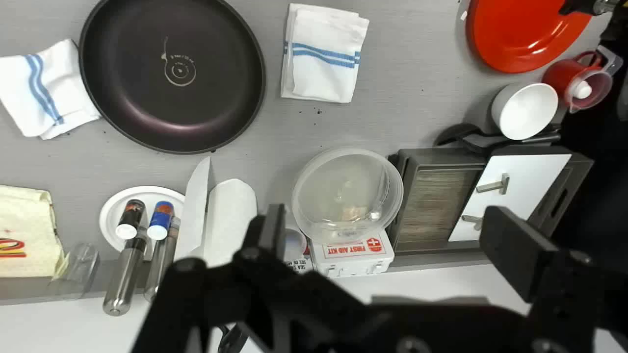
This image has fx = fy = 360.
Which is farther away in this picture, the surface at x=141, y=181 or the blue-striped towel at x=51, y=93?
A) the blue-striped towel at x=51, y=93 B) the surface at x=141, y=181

B

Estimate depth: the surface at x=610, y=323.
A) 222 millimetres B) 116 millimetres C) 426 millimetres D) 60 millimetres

B

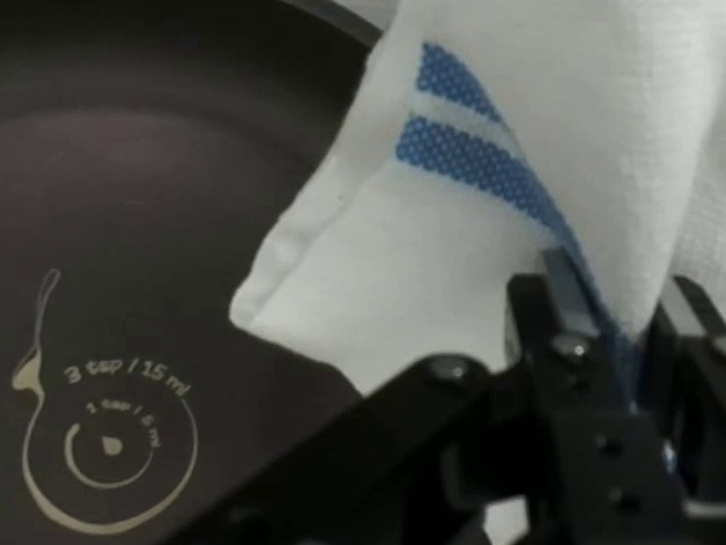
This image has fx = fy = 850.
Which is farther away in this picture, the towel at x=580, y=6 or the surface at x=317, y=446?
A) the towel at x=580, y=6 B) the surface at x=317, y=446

A

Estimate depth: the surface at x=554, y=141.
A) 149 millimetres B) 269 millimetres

A

